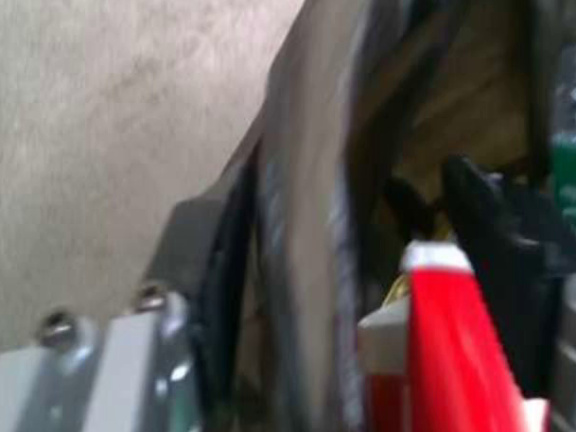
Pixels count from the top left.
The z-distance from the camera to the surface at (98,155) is 31.5 centimetres.
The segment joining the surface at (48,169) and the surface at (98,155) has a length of 3.0 centimetres.
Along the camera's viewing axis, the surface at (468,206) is 11.6 centimetres out.
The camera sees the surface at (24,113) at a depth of 29.9 centimetres.
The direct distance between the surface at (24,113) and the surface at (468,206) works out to 28.4 centimetres.
